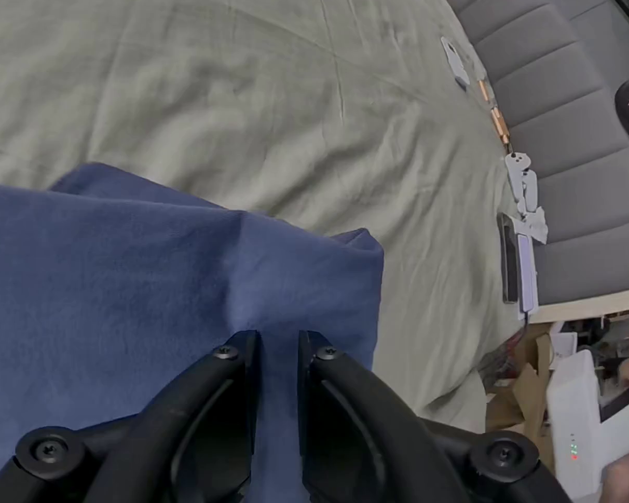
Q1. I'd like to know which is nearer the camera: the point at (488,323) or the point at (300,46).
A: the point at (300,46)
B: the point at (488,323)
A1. A

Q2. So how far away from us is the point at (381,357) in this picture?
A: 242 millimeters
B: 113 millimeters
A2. A

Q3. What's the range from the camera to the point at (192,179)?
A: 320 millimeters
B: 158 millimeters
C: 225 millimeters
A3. B

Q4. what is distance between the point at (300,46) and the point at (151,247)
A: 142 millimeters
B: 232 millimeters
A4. B

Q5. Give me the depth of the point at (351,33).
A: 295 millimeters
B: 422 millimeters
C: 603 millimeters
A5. A

